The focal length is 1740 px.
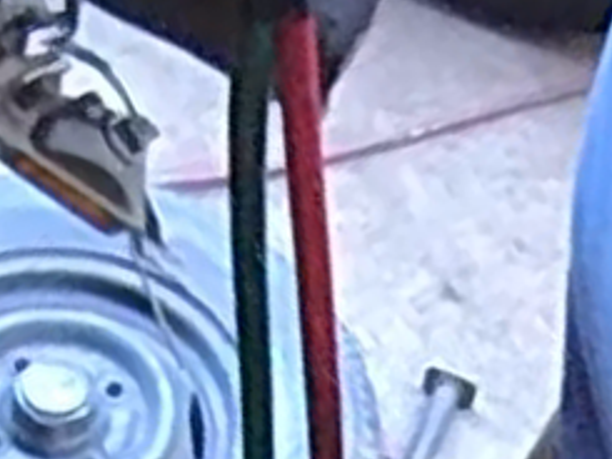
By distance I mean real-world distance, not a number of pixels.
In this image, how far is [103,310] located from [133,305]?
0.090 feet

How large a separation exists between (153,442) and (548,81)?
31.52 inches

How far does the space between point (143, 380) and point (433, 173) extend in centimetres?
54.8

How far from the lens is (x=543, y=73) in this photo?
6.728 feet

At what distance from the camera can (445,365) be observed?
1.71 metres

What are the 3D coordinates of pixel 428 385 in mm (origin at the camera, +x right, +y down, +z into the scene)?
(115, 148, 1689)

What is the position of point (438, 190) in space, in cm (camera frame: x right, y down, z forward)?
(14.1, -4.2, 189.1)

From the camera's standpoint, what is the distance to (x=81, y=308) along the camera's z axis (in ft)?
4.98

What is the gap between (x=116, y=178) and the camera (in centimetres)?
114.4

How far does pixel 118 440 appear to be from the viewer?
4.716ft

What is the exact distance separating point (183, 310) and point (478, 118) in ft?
1.90

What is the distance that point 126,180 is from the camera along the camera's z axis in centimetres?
114.3

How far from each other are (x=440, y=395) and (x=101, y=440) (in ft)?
1.25

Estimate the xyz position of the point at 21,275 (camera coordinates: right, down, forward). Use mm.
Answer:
(-252, 42, 1527)

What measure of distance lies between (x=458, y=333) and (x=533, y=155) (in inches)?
11.00

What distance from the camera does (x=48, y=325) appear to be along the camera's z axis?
149.8 cm

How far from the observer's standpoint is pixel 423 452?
5.309ft

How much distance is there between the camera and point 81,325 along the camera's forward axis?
59.27 inches
